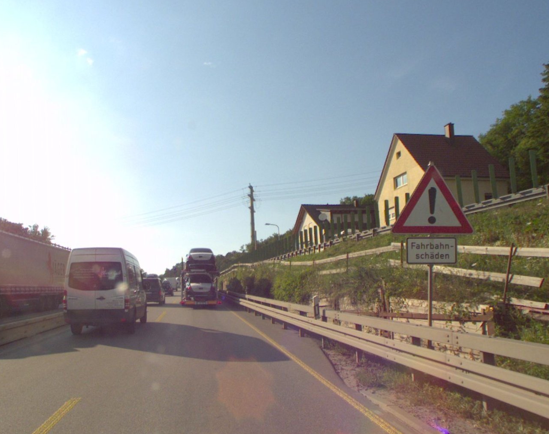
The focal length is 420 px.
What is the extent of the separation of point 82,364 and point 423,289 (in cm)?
738

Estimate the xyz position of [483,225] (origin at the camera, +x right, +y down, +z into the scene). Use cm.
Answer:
(697, 43, 1636)

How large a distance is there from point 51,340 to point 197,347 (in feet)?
14.7

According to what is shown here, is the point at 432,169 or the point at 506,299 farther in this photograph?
the point at 506,299

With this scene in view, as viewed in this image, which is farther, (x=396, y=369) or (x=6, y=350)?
(x=6, y=350)

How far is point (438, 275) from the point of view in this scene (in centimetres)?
1054

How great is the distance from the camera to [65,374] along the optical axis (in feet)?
20.3

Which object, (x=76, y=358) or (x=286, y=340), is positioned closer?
(x=76, y=358)

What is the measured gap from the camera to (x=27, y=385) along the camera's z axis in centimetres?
544

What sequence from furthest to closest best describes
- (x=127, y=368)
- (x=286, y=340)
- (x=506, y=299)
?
1. (x=286, y=340)
2. (x=506, y=299)
3. (x=127, y=368)

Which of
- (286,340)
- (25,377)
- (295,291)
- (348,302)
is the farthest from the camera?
(295,291)

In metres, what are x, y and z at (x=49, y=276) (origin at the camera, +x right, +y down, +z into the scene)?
(-13.54, 3.37, 22.64)

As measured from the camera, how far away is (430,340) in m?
6.05

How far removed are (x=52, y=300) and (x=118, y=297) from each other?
16303 millimetres

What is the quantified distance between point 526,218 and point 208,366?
11.5m

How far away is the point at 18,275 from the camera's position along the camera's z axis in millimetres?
18483

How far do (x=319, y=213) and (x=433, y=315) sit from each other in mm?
50075

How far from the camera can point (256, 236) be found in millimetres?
75548

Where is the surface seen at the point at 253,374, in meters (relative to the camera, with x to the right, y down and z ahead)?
(-0.38, 2.63, 6.86)

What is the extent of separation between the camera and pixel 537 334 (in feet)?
23.5

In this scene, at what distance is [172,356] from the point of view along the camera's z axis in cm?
824

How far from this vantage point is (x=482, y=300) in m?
8.43

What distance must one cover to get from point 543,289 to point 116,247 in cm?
931
